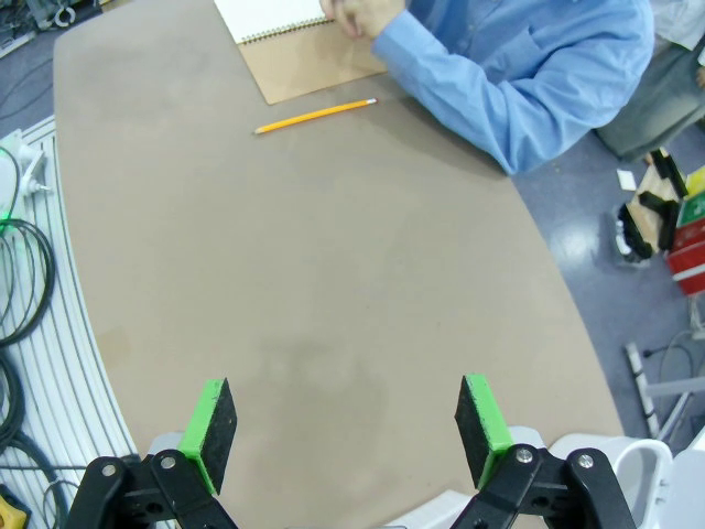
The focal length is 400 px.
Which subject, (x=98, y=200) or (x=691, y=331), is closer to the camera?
(x=98, y=200)

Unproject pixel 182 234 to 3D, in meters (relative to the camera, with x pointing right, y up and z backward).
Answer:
(-0.204, 0.050, -0.453)

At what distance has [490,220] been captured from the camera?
521 millimetres

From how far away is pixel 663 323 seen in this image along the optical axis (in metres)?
1.595

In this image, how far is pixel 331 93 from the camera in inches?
20.97

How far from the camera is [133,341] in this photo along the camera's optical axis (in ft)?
1.357

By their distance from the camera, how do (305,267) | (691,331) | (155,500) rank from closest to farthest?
(155,500) < (305,267) < (691,331)

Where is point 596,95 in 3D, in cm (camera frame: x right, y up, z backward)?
(32.5, 23.9, -42.5)

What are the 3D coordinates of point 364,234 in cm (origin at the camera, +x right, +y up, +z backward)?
(1.5, 5.0, -48.7)

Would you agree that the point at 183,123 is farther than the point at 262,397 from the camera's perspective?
Yes

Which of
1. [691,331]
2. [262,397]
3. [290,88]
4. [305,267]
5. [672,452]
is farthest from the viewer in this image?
[691,331]

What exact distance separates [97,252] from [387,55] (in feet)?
1.460

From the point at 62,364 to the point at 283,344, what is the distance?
0.396 meters

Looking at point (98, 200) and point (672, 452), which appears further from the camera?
point (672, 452)

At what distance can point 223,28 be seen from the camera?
0.541 metres

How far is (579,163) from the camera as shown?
171.2cm

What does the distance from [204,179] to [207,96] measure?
0.137 m

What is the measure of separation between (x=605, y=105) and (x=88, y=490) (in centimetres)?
61.0

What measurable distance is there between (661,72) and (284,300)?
5.983 feet

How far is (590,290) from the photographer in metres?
1.544

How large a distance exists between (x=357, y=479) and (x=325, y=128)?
1.457 feet

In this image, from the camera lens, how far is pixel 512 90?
0.472 metres

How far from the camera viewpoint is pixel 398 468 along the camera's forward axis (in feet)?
1.391
